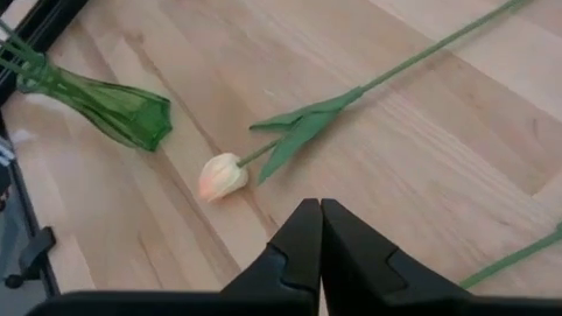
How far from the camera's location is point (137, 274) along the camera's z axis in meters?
0.356

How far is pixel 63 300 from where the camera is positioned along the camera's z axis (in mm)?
35

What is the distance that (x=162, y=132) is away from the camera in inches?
15.13

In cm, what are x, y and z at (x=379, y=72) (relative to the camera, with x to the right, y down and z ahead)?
(7.9, -6.9, 30.0)

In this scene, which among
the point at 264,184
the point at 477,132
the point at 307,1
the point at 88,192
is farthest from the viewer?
the point at 88,192

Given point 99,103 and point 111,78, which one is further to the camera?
point 111,78

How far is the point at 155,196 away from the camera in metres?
0.372

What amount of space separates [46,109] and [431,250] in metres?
0.502

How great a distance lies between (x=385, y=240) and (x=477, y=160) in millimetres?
209

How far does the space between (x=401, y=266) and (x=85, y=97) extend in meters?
0.330

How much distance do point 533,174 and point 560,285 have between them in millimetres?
66

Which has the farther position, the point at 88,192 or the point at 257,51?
the point at 88,192

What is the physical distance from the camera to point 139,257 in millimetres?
361

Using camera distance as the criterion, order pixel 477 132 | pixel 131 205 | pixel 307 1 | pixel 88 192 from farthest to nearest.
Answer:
pixel 88 192, pixel 131 205, pixel 307 1, pixel 477 132

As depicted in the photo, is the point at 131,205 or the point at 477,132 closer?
the point at 477,132

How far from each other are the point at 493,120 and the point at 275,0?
232 millimetres

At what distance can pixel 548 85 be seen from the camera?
9.58 inches

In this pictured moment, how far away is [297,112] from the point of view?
0.310 meters

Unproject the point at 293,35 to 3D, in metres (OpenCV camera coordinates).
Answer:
(0.011, -0.115, 0.349)

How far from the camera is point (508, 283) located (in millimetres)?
226

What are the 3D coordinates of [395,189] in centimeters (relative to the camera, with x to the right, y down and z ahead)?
(8.3, 2.2, 27.0)

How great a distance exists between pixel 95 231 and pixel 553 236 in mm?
399

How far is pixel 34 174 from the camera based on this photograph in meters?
0.475
